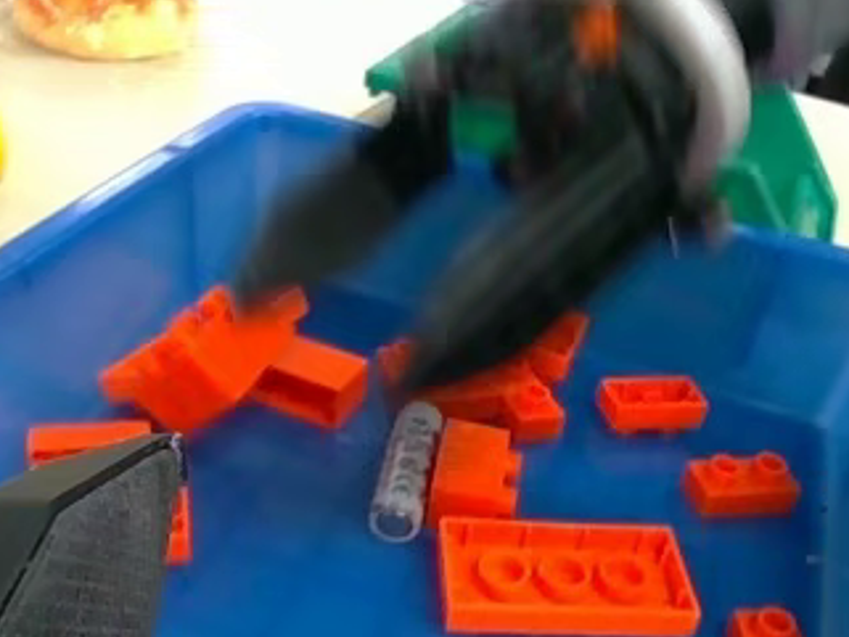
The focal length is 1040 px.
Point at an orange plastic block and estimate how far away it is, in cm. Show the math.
Pixel: (514, 577)
Opposite edges: (441, 575), (692, 582)
Apparent span = sqrt((692 - 441)^2 + (582 - 575)^2) = 251 px
True span: about 6.1 cm
Distance from the camera = focal length * true span / apparent span = 1040 * 6.1 / 251 = 25.3 cm
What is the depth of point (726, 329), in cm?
33.0
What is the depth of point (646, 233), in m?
0.223
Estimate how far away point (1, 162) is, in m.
0.420
